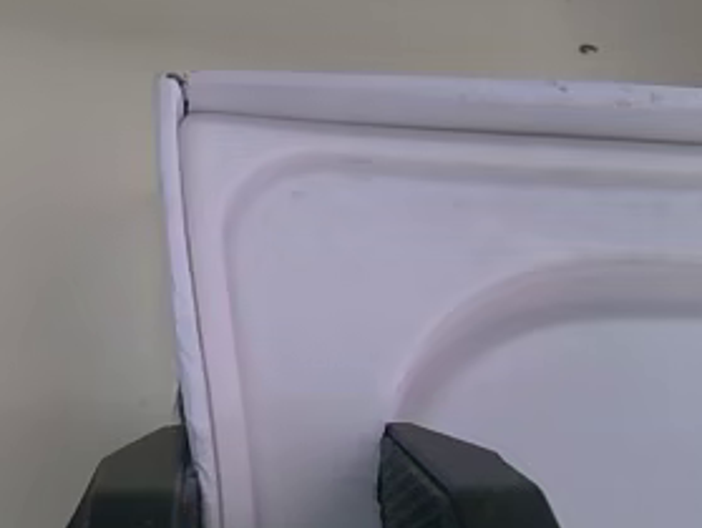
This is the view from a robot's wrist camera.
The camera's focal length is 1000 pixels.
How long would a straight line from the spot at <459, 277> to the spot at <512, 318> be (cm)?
Straight line: 0.8cm.
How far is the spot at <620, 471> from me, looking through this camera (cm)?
That's 11.2cm.
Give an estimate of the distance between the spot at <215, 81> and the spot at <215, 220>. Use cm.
That's roughly 1.6cm.
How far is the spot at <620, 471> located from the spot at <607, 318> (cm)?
It's about 1.8cm.
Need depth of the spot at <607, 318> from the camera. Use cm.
Around 12.0cm.
